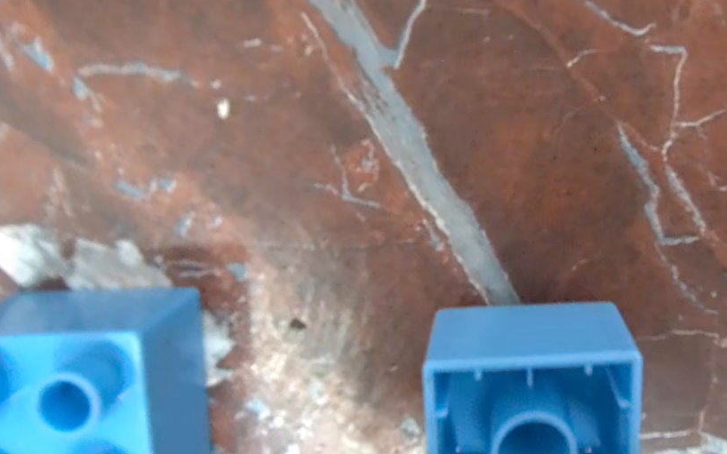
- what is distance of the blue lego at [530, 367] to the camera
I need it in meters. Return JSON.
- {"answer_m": 0.092}
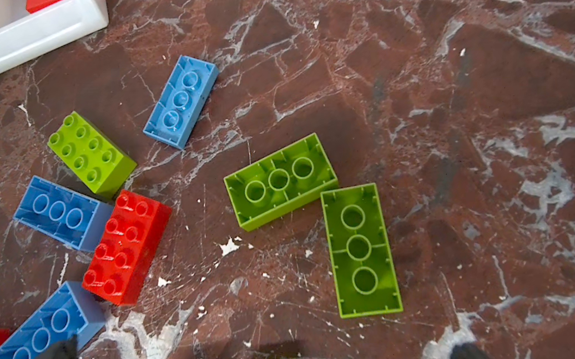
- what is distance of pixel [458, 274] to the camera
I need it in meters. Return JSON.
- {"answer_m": 0.222}
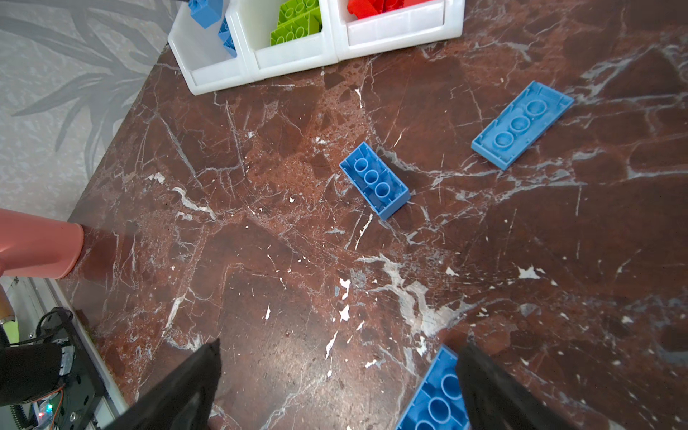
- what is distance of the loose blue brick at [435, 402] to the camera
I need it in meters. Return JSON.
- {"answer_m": 0.156}
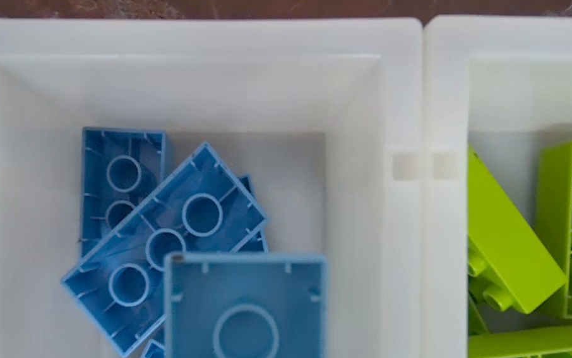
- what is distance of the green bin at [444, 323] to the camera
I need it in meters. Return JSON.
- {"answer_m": 0.109}
